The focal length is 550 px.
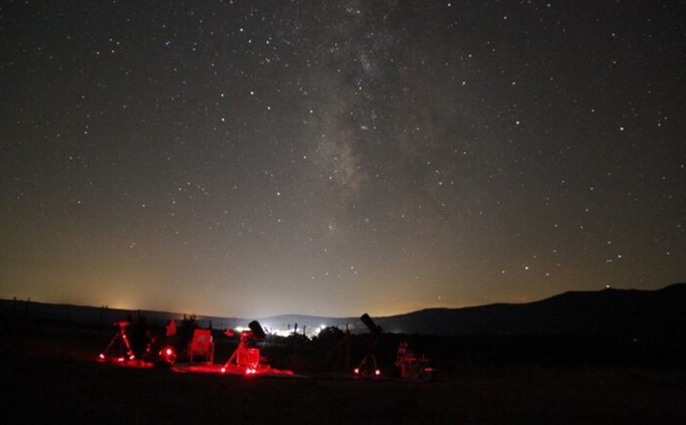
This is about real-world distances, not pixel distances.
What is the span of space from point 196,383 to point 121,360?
553cm

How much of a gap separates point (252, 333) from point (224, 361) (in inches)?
158

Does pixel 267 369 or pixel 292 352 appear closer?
pixel 267 369

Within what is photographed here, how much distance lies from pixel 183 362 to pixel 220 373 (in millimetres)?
3853

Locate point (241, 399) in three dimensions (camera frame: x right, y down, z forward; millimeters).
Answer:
(-1820, 3357, 9818)

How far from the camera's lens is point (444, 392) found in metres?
13.3

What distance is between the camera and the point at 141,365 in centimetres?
1469

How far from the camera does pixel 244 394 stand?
10.5 metres

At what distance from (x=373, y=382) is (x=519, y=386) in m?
4.52

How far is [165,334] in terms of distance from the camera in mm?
19305

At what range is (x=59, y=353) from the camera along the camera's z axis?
1640cm

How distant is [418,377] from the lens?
1678cm

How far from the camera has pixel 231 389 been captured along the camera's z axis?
1103 centimetres

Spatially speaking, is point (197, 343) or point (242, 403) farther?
point (197, 343)

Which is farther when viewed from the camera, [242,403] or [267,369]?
[267,369]

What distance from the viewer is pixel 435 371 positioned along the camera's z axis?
17.2 meters

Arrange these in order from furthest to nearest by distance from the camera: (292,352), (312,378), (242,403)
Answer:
(292,352) > (312,378) > (242,403)

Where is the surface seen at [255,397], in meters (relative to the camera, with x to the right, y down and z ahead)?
(-1.63, 3.44, 10.16)

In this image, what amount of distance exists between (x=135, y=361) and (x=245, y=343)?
3177 millimetres

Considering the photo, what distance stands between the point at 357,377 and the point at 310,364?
4489 millimetres

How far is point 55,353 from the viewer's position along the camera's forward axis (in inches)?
637

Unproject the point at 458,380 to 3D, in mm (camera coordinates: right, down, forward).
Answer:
(3677, 5363, 17456)

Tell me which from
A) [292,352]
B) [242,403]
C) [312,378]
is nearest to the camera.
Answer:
[242,403]
